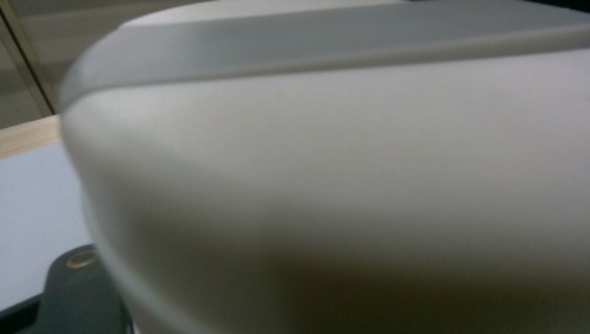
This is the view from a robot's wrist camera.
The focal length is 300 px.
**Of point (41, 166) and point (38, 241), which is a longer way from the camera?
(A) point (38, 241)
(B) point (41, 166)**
(B) point (41, 166)

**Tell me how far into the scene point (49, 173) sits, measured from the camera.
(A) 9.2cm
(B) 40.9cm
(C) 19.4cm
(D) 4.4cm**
(C) 19.4cm

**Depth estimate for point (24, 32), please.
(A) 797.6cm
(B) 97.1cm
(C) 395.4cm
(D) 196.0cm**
(B) 97.1cm

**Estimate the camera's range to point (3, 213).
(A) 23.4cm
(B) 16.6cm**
(B) 16.6cm

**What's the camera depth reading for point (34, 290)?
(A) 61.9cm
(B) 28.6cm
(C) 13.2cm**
(C) 13.2cm

